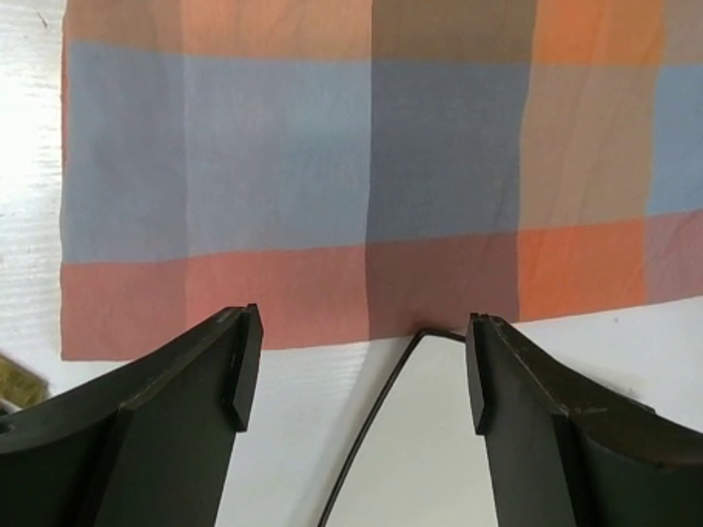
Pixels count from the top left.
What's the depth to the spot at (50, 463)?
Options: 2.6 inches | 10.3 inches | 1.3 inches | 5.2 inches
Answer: 2.6 inches
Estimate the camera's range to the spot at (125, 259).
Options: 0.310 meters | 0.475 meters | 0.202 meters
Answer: 0.310 meters
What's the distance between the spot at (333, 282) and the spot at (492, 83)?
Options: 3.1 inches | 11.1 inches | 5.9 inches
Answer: 5.9 inches
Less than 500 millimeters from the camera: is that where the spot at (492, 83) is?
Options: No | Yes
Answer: Yes
